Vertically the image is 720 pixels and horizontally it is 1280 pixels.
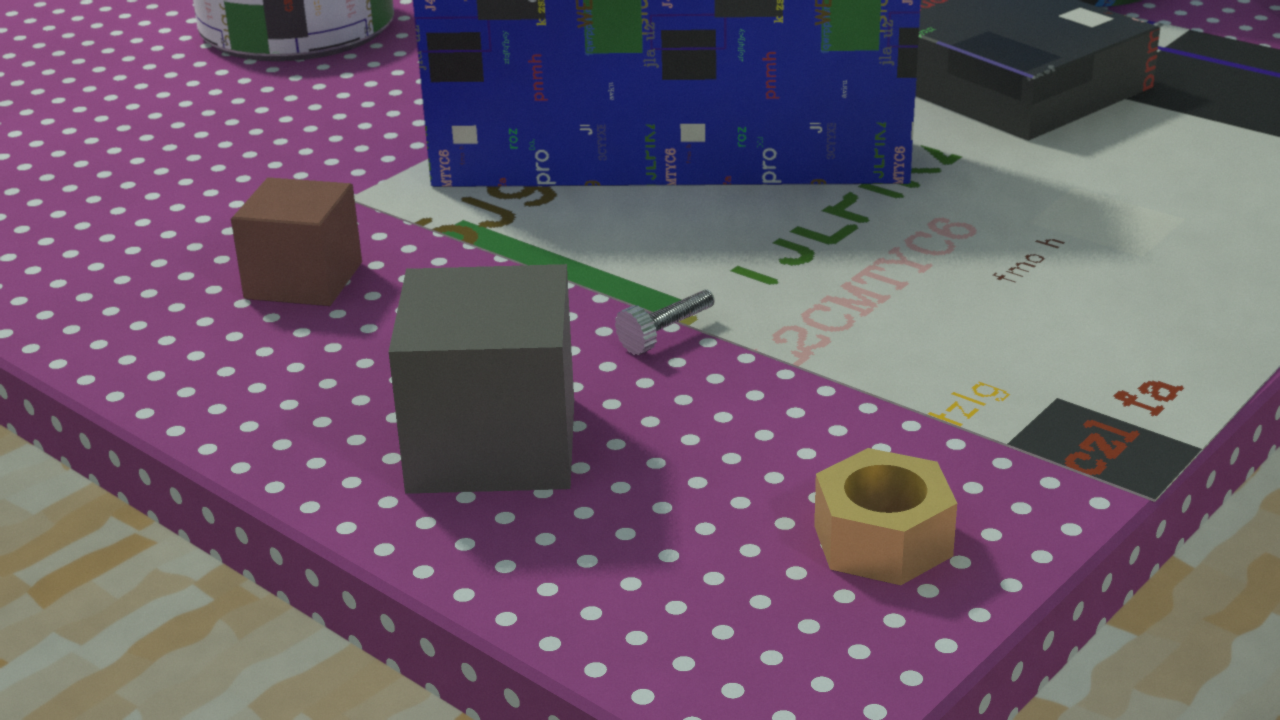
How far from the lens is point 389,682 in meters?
1.679

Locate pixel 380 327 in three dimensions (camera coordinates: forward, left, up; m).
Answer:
(0.570, 0.082, 0.010)

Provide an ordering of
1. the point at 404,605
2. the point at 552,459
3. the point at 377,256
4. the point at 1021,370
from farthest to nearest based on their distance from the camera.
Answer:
1. the point at 377,256
2. the point at 1021,370
3. the point at 552,459
4. the point at 404,605

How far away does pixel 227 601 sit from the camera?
1.788 meters

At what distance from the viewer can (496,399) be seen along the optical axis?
47.7 cm

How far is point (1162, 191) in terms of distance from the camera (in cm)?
63.4

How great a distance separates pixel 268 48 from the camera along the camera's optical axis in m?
0.755

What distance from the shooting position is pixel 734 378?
538 mm

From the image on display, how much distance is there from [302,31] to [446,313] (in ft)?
1.009

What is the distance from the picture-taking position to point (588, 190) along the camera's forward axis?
647mm

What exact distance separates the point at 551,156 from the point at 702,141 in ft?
0.177

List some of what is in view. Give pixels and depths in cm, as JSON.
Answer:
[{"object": "bolt", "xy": [646, 326], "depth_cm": 54.2}, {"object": "block", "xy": [297, 241], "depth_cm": 57.1}]

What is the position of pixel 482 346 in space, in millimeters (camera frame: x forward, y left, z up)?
(470, 41, 4)

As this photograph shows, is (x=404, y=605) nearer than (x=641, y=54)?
Yes

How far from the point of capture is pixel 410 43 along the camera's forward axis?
2.545 ft

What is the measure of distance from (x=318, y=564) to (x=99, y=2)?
1.466 ft

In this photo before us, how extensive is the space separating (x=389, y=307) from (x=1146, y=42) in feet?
1.037

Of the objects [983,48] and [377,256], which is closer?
[377,256]
